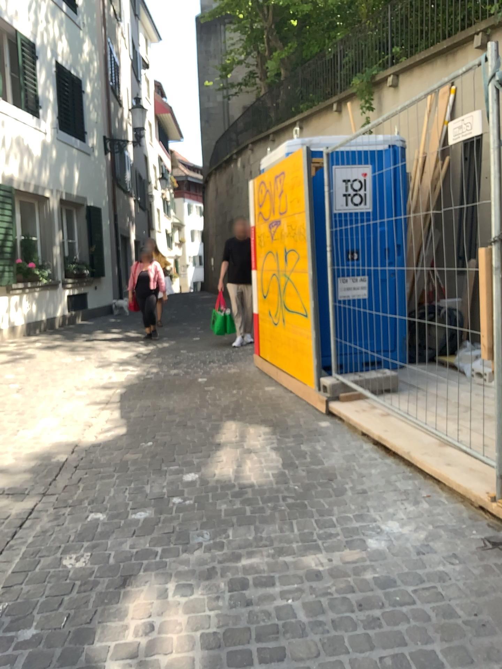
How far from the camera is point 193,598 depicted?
86.1 inches

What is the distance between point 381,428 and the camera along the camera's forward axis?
375cm

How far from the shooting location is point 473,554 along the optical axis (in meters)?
2.40

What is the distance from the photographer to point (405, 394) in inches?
171

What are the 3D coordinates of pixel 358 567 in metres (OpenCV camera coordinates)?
(0.44, 0.97, 2.34)

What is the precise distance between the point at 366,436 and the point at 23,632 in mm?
2488

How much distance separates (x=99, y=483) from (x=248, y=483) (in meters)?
0.90

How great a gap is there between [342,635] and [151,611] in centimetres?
71

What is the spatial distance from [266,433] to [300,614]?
2108mm

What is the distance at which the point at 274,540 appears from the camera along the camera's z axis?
2592mm

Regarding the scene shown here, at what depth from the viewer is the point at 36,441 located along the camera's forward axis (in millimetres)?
4207

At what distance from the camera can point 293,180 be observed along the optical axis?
4.75 metres

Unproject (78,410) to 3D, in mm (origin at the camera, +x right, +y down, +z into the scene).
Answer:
(-1535, 688, 4992)

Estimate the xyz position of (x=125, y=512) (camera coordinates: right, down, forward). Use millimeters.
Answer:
(-668, 949, 2979)

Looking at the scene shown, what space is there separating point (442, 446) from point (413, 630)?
4.67ft

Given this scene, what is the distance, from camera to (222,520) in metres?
2.83

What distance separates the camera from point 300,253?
4879mm
